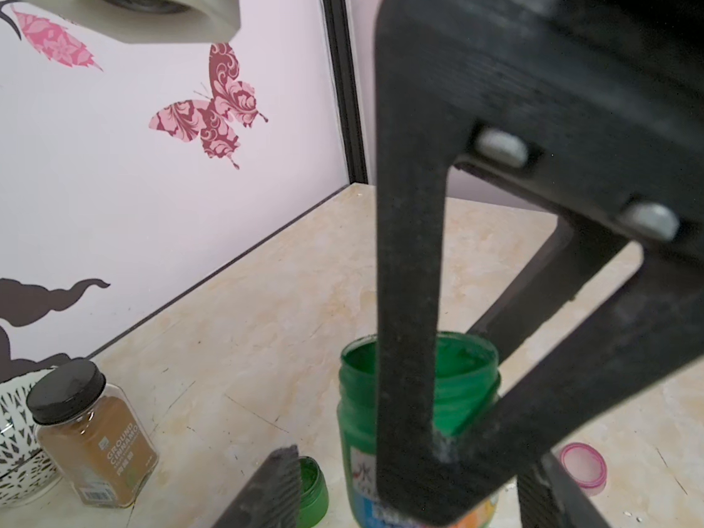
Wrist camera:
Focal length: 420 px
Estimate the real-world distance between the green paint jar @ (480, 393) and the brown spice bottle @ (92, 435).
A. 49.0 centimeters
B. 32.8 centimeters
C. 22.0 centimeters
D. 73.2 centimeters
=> B
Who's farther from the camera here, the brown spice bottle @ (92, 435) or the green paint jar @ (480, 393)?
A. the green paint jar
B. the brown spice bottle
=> B
